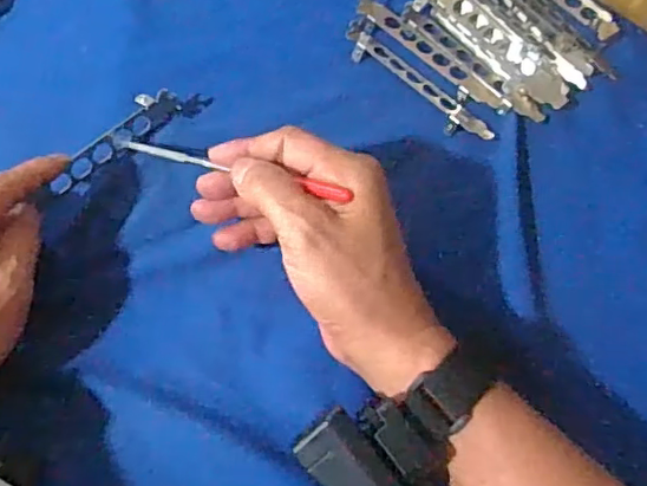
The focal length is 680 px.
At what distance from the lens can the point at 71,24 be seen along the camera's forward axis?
477 mm

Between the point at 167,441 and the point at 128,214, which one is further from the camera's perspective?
the point at 128,214

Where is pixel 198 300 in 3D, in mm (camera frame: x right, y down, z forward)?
(-69, 31, 393)

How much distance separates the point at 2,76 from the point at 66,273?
16.3 cm

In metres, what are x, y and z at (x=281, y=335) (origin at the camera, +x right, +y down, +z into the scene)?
(-0.022, 0.048, 0.382)

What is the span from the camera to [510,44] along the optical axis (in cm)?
44.6

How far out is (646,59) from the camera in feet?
1.492

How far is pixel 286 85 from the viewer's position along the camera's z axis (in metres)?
0.459

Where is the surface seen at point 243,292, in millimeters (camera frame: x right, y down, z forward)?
(-45, 26, 394)

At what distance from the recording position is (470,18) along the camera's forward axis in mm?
456

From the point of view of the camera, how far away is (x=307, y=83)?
18.05 inches

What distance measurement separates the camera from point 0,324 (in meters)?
0.348

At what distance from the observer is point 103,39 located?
0.471 meters

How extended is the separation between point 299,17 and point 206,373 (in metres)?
0.255

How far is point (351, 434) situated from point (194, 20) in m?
0.312

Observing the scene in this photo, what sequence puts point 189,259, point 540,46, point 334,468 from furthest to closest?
point 540,46
point 189,259
point 334,468

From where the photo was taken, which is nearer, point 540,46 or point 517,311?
point 517,311

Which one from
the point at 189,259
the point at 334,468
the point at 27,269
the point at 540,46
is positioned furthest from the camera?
the point at 540,46

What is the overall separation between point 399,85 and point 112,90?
19.2 centimetres

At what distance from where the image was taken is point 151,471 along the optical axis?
1.195 ft

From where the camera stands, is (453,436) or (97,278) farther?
(97,278)

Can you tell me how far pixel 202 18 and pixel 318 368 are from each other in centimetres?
26.5

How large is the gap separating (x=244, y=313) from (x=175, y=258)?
54 millimetres
